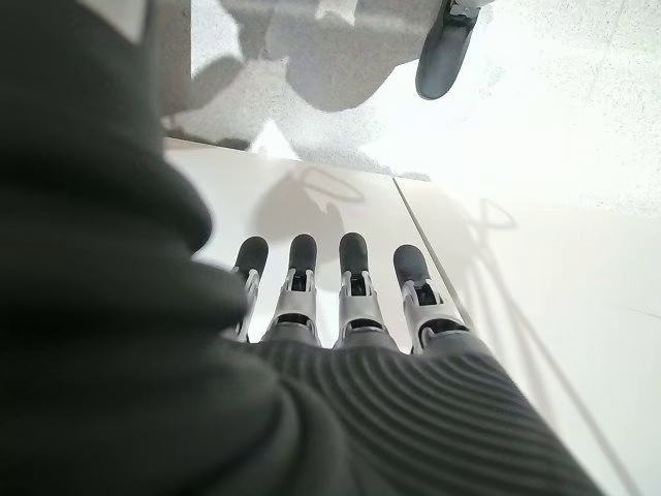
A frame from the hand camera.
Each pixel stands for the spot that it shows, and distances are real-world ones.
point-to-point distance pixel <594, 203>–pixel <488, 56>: 32.9 centimetres
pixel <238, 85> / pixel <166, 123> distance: 16.3 centimetres
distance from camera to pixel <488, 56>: 49.9 centimetres
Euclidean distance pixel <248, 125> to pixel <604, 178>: 64.6 centimetres
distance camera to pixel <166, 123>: 60.4 centimetres
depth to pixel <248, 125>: 58.6 centimetres
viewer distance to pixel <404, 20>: 48.6 centimetres
